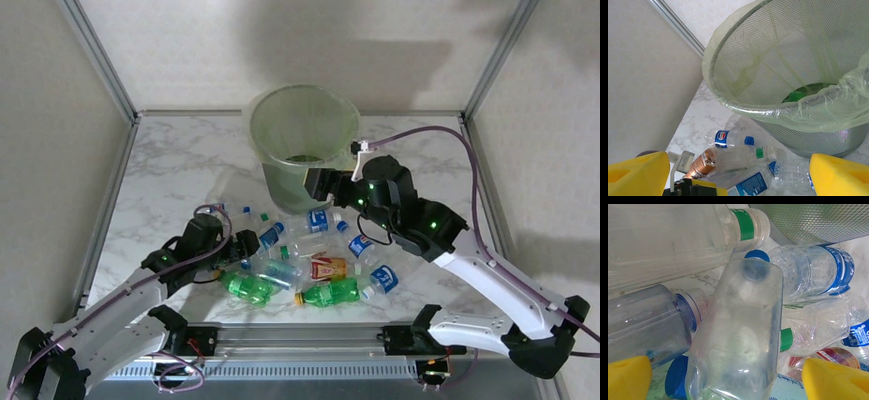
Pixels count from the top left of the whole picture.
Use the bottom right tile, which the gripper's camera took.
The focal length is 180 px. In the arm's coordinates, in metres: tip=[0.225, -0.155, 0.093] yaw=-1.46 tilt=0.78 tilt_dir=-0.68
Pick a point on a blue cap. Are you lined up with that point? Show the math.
Blue cap: pixel (677, 377)
Spot straight below the gripper: (675, 342)
Gap right in the picture ≈ -0.011 m
Gap up in the picture ≈ -0.019 m
Picture right, in the arm's axes = (cos(yaw), sin(yaw)) = (cos(-1.46), sin(-1.46)) = (0.111, -0.994)
Picture up, in the arm's axes = (-sin(yaw), cos(yaw)) = (0.994, 0.111)
Move = gap right × picture right + gap up × picture up = -0.011 × (0.111, -0.994) + (-0.019) × (0.994, 0.111) = (-0.020, 0.009) m
Target = tip + move = (0.225, -0.155) + (-0.020, 0.009) = (0.205, -0.146) m
Length of the move = √((-0.020)² + 0.009²) = 0.022 m
Lined up (within 0.02 m)? 0.022 ≥ 0.02, so no
